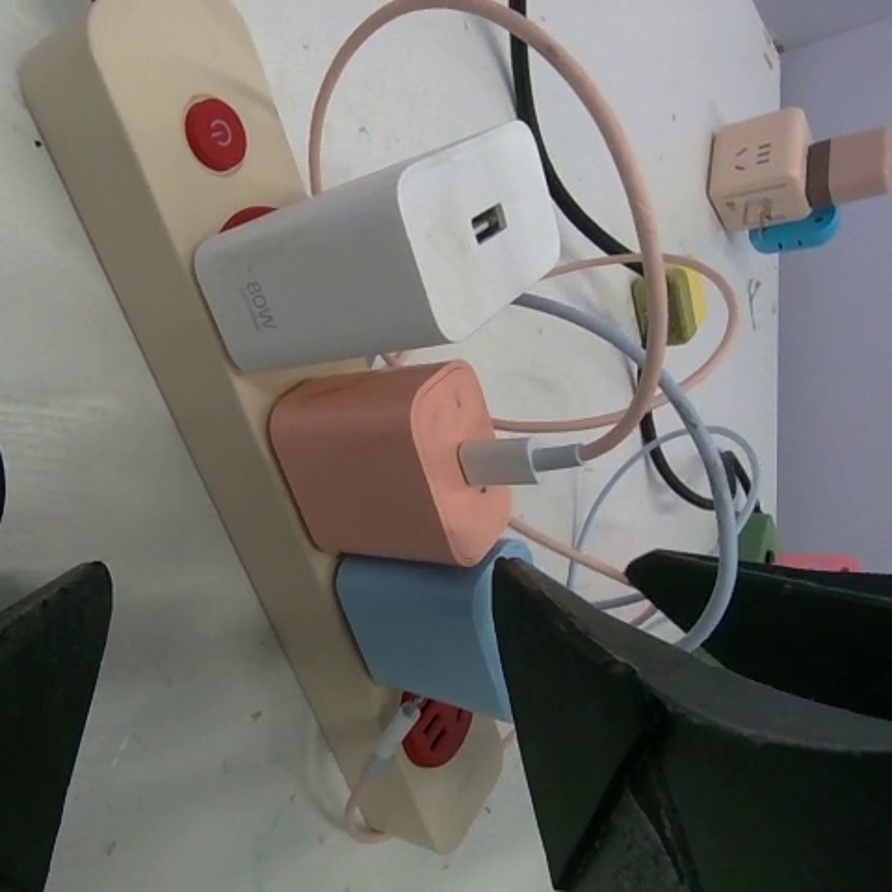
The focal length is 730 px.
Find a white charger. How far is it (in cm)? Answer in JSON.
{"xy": [407, 255], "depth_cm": 12.0}
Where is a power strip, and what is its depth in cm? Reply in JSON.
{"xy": [121, 84], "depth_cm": 14.3}
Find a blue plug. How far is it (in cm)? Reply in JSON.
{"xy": [816, 231], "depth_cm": 51.2}
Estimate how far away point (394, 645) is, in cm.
18.0
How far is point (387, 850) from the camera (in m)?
0.247
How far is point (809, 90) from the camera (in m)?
0.718
